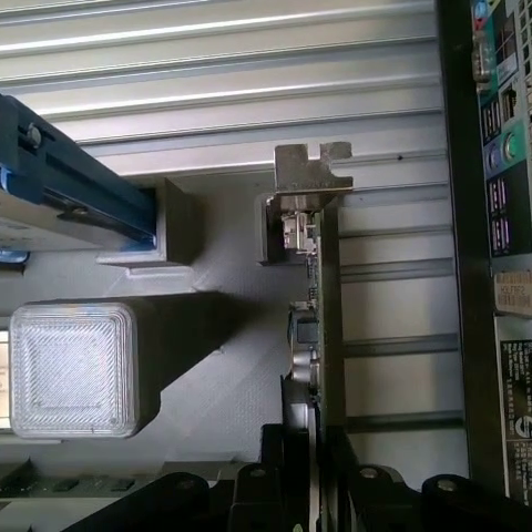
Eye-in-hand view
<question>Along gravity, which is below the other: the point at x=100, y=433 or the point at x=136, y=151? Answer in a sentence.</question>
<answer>It's the point at x=136, y=151.</answer>
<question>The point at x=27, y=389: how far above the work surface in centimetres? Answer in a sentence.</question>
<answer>Its height is 14.3 centimeters.</answer>
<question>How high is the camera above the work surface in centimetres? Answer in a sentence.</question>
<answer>The camera is at 23.1 centimeters.</answer>
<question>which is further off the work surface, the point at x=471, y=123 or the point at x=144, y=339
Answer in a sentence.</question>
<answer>It's the point at x=144, y=339.</answer>
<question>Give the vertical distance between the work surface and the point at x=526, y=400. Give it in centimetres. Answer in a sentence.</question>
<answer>It's 1.8 centimeters up.</answer>
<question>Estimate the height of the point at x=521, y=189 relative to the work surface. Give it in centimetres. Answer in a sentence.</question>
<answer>It's 5.1 centimeters up.</answer>
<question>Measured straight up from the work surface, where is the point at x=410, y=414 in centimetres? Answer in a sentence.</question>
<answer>Its height is 0.0 centimeters.</answer>
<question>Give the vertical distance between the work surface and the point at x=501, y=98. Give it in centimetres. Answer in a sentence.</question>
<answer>It's 4.4 centimeters up.</answer>
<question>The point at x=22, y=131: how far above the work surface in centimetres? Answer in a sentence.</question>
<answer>Its height is 13.2 centimeters.</answer>
